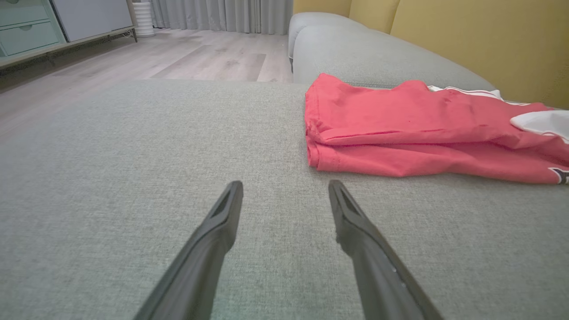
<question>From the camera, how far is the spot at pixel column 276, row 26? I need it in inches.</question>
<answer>Roughly 121.0in from the viewpoint.</answer>
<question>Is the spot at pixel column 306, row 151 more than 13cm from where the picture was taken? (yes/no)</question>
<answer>Yes</answer>
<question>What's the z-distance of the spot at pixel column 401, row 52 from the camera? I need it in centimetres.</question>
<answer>I'd estimate 70.8cm.</answer>
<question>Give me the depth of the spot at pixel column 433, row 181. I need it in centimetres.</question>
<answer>Around 18.7cm.</answer>
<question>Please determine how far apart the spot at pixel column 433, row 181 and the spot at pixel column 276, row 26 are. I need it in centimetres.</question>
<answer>About 356.0cm apart.</answer>
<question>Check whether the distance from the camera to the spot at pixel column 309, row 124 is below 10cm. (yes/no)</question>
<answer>No</answer>
